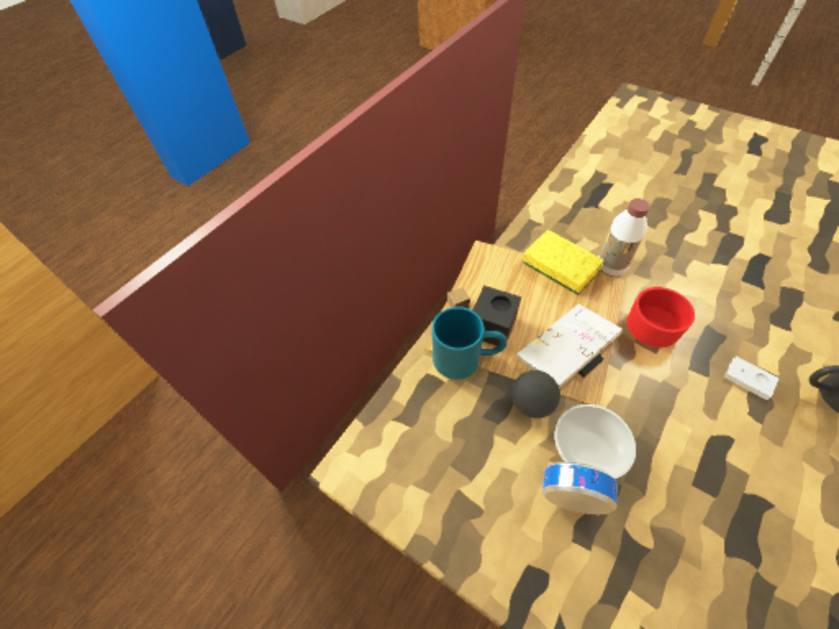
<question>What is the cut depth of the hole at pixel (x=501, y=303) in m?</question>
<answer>0.01</answer>
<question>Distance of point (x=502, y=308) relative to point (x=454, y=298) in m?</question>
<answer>0.08</answer>
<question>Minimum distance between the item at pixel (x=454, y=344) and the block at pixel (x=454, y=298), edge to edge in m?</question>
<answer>0.05</answer>
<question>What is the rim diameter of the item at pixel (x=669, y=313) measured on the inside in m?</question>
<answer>0.08</answer>
